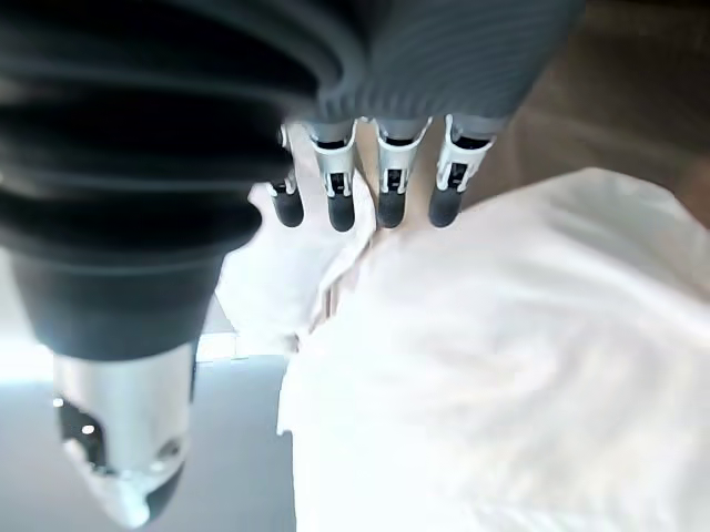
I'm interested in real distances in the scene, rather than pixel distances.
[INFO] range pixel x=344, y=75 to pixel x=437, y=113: 2.6 centimeters.
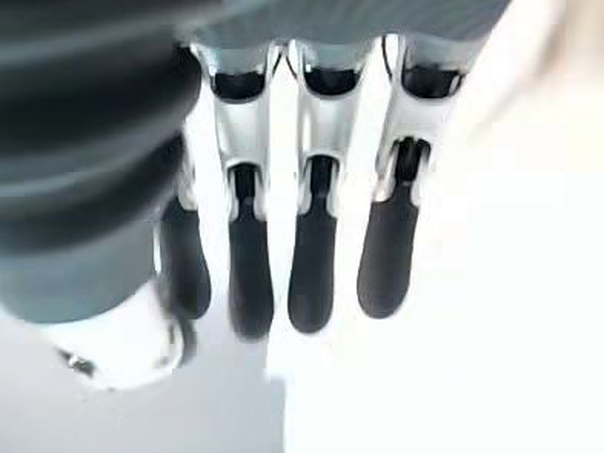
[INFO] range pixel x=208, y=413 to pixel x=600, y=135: 64.6 centimeters.
